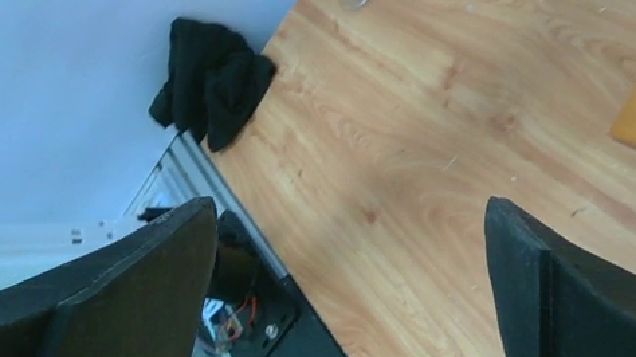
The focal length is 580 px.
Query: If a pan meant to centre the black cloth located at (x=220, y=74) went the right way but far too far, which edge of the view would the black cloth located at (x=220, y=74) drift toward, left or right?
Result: right
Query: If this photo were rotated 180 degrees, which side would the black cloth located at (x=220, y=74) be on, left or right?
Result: right
